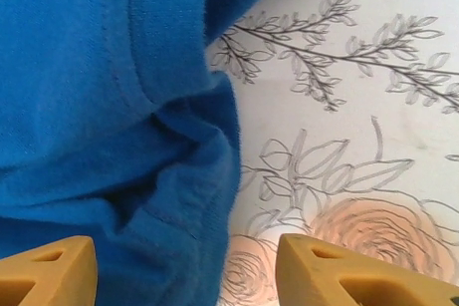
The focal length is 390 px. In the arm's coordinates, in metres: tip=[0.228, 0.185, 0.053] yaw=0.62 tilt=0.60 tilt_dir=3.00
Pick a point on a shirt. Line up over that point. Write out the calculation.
Shirt: at (174, 204)
Where the gripper would land: (223, 224)
Error right in the picture: about -0.009 m
Error up in the picture: about 0.008 m
Picture right, in the arm's axes = (cos(yaw), sin(yaw)) = (cos(0.62), sin(0.62)) = (0.814, 0.581)
Picture up, in the arm's axes = (-sin(yaw), cos(yaw)) = (-0.581, 0.814)
Move = error right * picture right + error up * picture up = -0.009 * (0.814, 0.581) + 0.008 * (-0.581, 0.814) = (-0.012, 0.001) m
New position = tip + move = (0.228, 0.185) + (-0.012, 0.001) = (0.216, 0.186) m
Length of the move = sqrt((-0.012)^2 + 0.001^2) = 0.012 m
Lined up already (within 0.02 m)? 0.012 < 0.02, so yes
